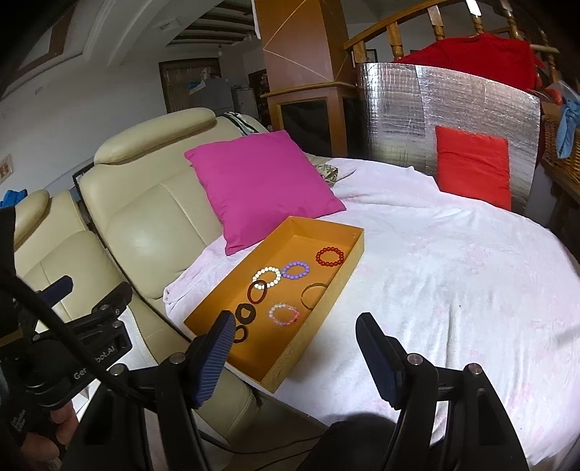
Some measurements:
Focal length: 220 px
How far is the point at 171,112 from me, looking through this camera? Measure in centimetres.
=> 316.0 cm
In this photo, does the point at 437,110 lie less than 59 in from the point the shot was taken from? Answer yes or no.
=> yes
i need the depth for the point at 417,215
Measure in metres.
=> 0.618 m
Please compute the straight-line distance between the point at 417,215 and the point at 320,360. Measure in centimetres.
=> 53.8 cm
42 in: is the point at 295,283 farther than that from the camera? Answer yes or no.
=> no
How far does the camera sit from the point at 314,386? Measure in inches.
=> 12.0 in
